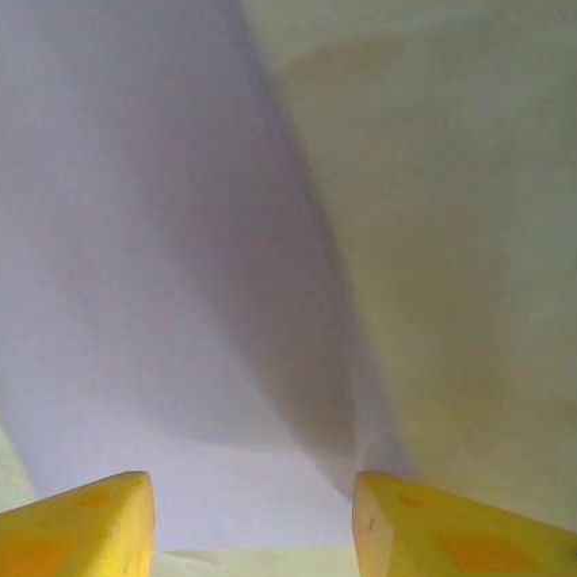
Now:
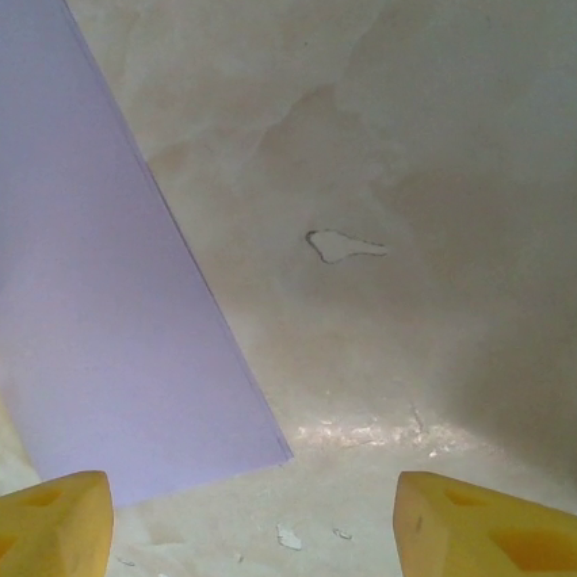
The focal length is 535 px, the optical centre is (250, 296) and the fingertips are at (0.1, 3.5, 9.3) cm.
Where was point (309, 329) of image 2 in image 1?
[530, 389]
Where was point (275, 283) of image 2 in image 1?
[501, 307]
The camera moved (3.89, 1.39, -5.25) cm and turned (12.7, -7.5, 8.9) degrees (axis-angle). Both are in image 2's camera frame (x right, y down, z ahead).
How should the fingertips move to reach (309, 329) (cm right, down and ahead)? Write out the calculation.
Same point in image 1: (530, 389)
Lens distortion: small
Corrected for the turn = (530, 389) rotated by (-12.7, 7.5, -8.9) degrees = (670, 473)
Shift in x = 670 - 309 = 361 px
Pixels from centre = 670 - 250 = 420 px
Depth = (focal length * move right - pixels from centre * move ahead) / shift = (535 * 3.89 - 420 * (-5.25)) / 361 = (2081.15 - (-2205)) / 361 = 4286.15 / 361 = 11.9 cm
Right of the camera = (x - centre x) * depth / focal length = (309 - 250) * 11.9 / 535 = 1.3 cm
Down from the camera = (y - centre y) * depth / focal length = (329 - 296) * 11.9 / 535 = 0.7 cm
From the fingertips = (right, down, depth) - fingertips = (1.3, 0.7, 11.9) - (0.1, 3.5, 9.3) = (1.2, -2.8, 2.6) cm
Would closing now pinch that exact spot? no
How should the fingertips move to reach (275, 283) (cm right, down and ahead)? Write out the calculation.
Same point in image 1: (501, 307)
Lens distortion: small
Corrected for the turn = (501, 307) rotated by (-12.7, 7.5, -8.9) degrees = (608, 384)
Shift in x = 608 - 275 = 333 px
Pixels from centre = 608 - 250 = 358 px
Depth = (focal length * move right - pixels from centre * move ahead) / shift = (535 * 3.89 - 358 * (-5.25)) / 333 = (2081.15 - (-1879.5)) / 333 = 3960.65 / 333 = 11.9 cm
Right of the camera = (x - centre x) * depth / focal length = (275 - 250) * 11.9 / 535 = 0.6 cm
Down from the camera = (y - centre y) * depth / focal length = (283 - 296) * 11.9 / 535 = -0.3 cm
From the fingertips = (right, down, depth) - fingertips = (0.6, -0.3, 11.9) - (0.1, 3.5, 9.3) = (0.5, -3.8, 2.6) cm
Would closing now pinch that exact spot? no
